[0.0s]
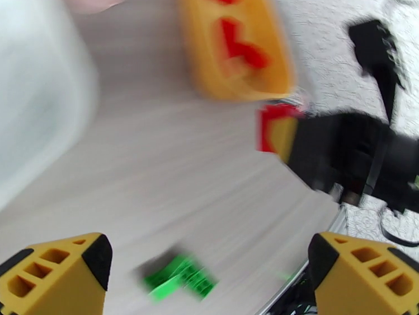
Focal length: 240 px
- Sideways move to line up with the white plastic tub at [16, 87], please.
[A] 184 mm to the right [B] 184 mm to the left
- [B] 184 mm to the left
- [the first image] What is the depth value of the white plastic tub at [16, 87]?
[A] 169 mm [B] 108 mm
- [A] 169 mm
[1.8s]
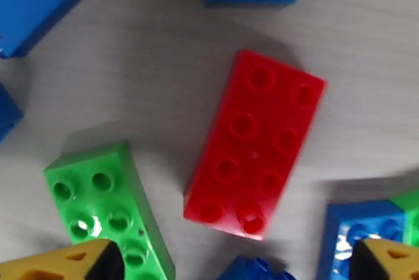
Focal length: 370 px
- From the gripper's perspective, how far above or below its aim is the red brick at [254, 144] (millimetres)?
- 13 mm up
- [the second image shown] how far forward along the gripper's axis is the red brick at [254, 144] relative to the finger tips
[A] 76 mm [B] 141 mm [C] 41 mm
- [C] 41 mm
